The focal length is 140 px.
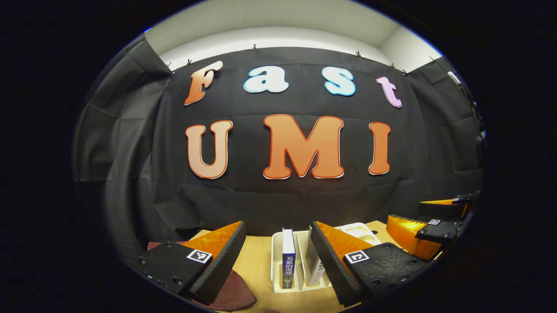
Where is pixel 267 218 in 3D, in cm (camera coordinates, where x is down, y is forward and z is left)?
(34.1, 64.6, 5.0)

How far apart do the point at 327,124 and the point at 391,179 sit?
52.1 centimetres

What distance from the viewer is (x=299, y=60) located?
0.597m

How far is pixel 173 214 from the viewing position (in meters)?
0.574

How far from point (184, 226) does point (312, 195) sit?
74.4 centimetres

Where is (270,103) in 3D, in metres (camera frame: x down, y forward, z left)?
(-0.294, 0.598, 0.034)

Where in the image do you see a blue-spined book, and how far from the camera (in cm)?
[288,256], 24.6 cm

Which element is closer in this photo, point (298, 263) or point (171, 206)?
point (298, 263)

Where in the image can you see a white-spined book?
(313, 264)

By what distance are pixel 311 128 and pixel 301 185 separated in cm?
29.3

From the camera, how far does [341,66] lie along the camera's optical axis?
587 millimetres

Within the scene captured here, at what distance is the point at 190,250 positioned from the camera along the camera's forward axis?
0.207ft

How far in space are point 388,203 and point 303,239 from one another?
0.583 meters

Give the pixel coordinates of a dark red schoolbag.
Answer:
[236, 294]

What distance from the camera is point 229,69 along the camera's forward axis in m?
0.620

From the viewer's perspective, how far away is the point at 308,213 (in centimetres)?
64.0

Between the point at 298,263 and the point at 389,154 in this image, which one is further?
the point at 389,154

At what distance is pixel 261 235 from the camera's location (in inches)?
25.78

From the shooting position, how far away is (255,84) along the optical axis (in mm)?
606

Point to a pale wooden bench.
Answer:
[257,264]
